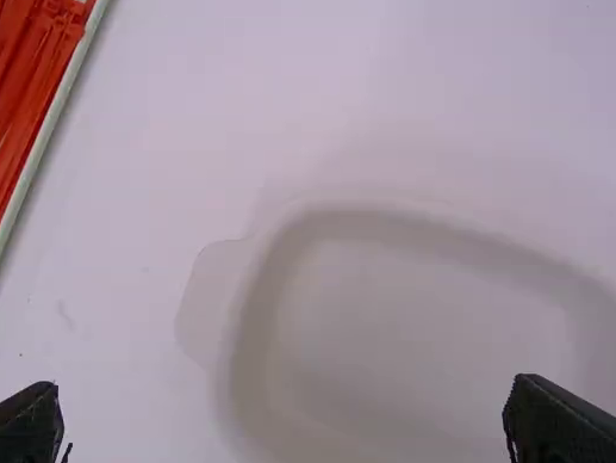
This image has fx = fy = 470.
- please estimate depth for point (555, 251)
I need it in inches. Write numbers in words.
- ten inches
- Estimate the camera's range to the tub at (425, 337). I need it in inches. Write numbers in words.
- ten inches
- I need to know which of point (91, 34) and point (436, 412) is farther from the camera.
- point (91, 34)
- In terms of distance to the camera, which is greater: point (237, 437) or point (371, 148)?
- point (371, 148)
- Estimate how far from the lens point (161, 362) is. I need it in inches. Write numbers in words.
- ten inches
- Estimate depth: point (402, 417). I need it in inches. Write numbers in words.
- ten inches
